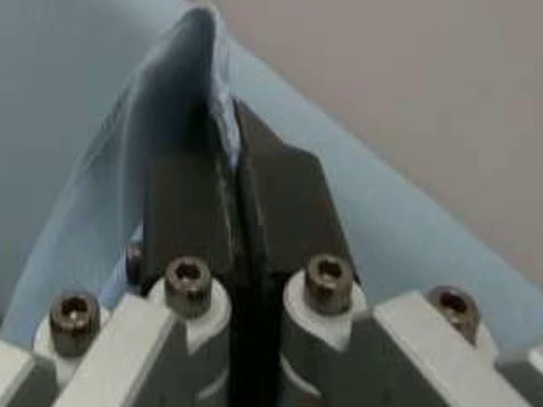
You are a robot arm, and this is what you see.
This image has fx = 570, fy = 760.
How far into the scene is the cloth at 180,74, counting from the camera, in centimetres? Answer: Maybe 13.3 cm.
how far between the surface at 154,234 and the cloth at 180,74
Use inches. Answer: It comes to 1.6 in.
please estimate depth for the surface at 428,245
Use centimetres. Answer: Roughly 57.0 cm.
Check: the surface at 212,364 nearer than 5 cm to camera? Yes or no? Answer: no
